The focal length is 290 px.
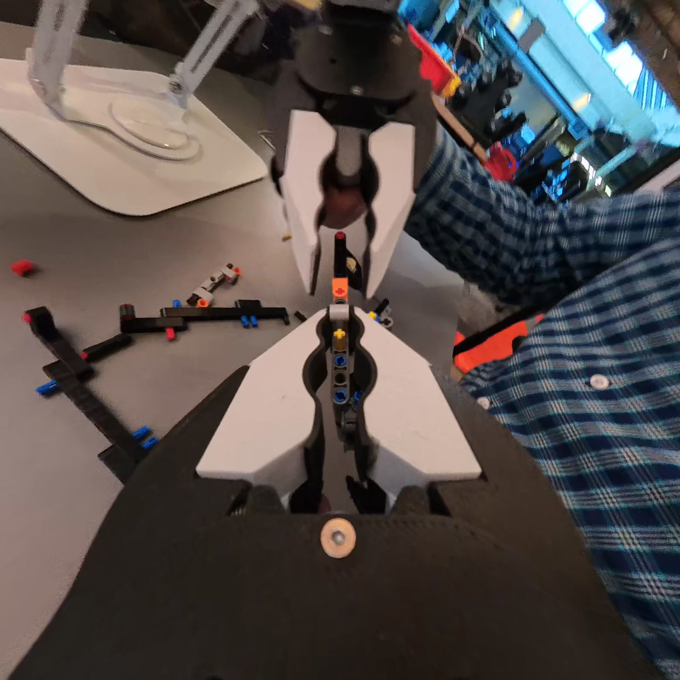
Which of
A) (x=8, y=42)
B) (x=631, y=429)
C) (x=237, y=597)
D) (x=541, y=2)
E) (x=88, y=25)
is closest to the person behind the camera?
(x=237, y=597)

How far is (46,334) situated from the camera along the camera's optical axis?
6.26 inches

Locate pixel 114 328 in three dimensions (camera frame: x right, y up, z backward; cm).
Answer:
(-14.7, 0.8, -18.7)

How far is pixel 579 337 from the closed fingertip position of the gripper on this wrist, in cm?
23.9

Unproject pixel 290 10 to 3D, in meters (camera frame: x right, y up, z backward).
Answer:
(-0.077, 0.513, -0.443)

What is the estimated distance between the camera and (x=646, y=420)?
7.13 inches

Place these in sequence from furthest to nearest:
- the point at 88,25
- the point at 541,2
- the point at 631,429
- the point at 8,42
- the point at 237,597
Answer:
the point at 541,2
the point at 88,25
the point at 8,42
the point at 631,429
the point at 237,597

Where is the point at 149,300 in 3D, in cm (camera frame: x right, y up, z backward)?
(-13.9, 2.9, -20.9)

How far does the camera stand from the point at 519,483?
0.061 m

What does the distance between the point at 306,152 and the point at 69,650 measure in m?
0.188

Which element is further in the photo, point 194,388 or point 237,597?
point 194,388

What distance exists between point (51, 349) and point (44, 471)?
0.211ft

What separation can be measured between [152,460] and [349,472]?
19.0 cm

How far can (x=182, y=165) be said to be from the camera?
29.1cm

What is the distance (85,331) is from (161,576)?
0.624ft

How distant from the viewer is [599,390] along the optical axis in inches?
8.24

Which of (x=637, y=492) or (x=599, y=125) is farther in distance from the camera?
(x=599, y=125)

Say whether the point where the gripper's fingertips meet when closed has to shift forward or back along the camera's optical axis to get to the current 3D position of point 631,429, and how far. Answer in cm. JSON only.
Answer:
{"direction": "forward", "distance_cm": 3.0}

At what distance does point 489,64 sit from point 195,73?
6121mm

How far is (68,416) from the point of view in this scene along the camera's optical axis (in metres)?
0.154

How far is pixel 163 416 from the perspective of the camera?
0.584ft

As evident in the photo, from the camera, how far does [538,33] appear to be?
395.8cm

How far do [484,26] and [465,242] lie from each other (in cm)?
628.6

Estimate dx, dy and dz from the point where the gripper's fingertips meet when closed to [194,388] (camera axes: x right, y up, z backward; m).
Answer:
(-0.100, -0.049, -0.044)

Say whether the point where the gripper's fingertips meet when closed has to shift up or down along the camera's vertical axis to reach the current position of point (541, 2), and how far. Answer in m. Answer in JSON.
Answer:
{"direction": "up", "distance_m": 4.888}

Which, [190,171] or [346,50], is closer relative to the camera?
[346,50]

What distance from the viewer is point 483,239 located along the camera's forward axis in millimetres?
331
